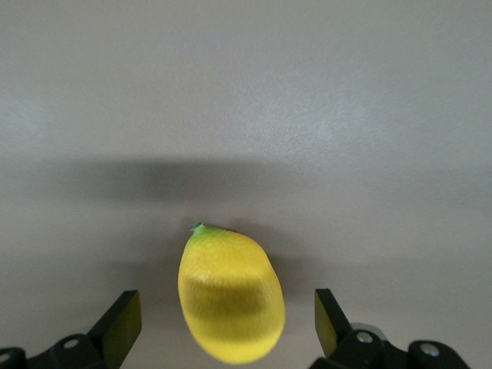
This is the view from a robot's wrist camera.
> Depth reading at the lemon at 231,295? Give it in cm. No need to be exact. Just the number.
16
